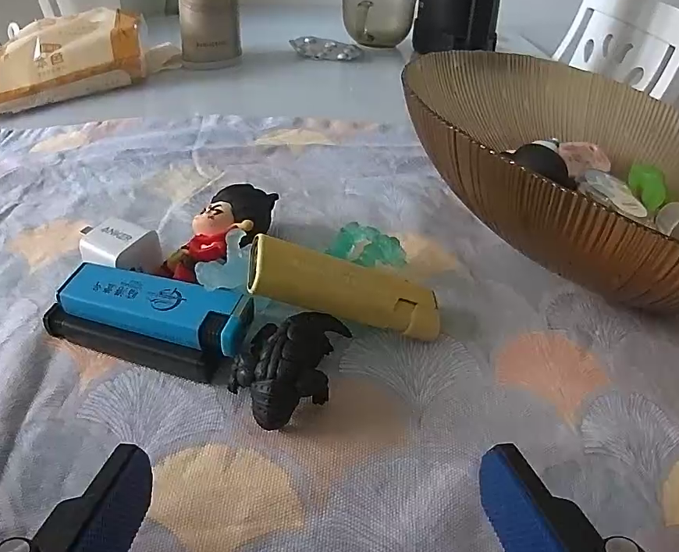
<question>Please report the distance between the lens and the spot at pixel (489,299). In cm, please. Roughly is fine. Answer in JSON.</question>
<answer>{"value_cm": 22}</answer>
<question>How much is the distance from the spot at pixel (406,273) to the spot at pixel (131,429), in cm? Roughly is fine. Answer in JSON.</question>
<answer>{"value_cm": 14}</answer>
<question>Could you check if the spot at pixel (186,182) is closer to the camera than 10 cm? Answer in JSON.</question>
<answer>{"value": false}</answer>
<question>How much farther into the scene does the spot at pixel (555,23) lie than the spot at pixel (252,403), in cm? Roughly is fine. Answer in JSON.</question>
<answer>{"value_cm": 75}</answer>
